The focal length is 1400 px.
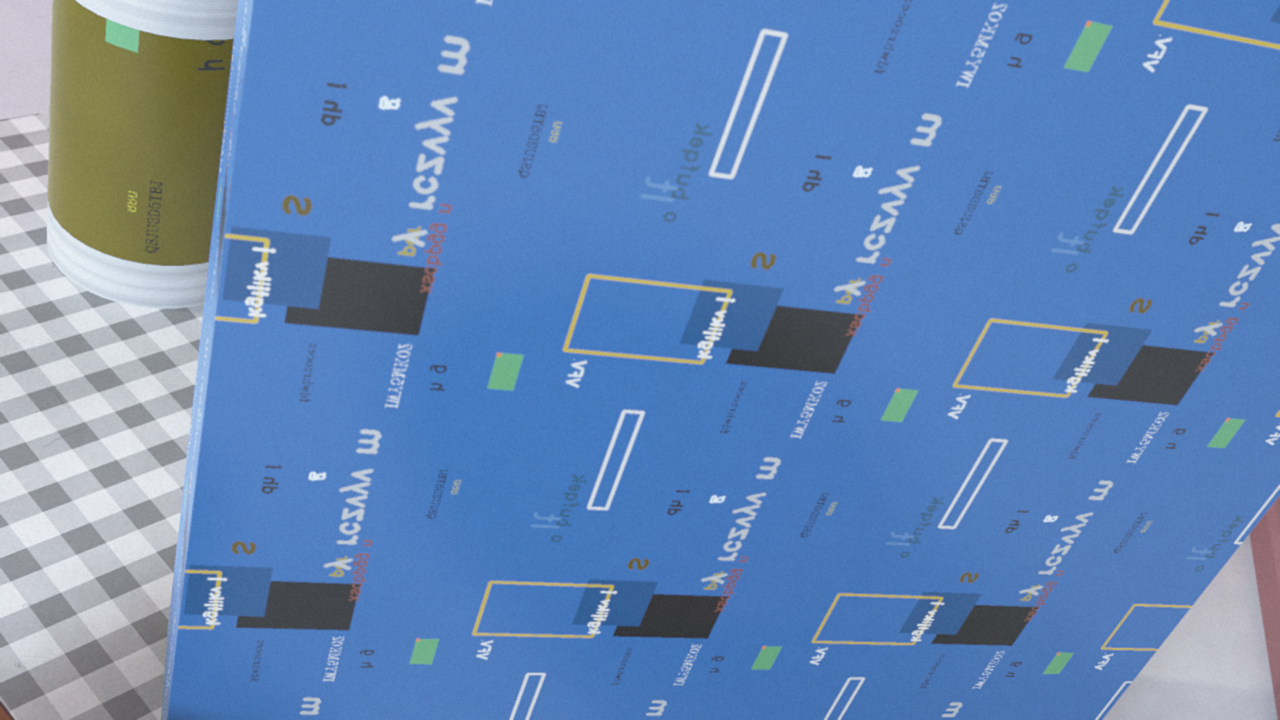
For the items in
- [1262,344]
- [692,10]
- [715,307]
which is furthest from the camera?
[1262,344]

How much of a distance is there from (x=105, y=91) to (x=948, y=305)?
0.753 ft

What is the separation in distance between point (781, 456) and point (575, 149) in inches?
2.85

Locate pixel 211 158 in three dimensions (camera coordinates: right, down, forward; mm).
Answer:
(-111, -52, 364)

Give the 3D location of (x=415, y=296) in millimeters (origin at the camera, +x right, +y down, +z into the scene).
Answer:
(-31, -9, 196)

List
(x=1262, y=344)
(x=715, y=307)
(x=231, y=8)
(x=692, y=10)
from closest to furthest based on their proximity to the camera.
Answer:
(x=692, y=10) < (x=715, y=307) < (x=1262, y=344) < (x=231, y=8)

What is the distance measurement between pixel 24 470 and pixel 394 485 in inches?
6.12

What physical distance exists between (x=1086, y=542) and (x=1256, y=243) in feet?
0.230

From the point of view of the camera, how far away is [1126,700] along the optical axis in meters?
0.378

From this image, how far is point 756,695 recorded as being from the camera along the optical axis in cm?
27.8

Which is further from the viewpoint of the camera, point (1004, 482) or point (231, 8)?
point (231, 8)

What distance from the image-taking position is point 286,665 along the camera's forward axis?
0.244m

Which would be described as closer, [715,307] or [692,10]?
[692,10]

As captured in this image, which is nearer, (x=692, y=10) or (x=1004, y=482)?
(x=692, y=10)

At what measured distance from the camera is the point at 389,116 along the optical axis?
17.7 cm

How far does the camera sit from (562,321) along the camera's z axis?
8.05 inches

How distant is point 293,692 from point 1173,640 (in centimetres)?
26.4

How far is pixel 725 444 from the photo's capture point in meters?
0.228

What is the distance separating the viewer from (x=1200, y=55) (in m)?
0.195

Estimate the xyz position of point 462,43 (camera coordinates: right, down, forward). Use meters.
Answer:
(-0.022, -0.039, 0.172)

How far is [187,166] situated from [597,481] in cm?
18.6

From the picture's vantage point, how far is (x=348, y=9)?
0.166 m

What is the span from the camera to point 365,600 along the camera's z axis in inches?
9.32
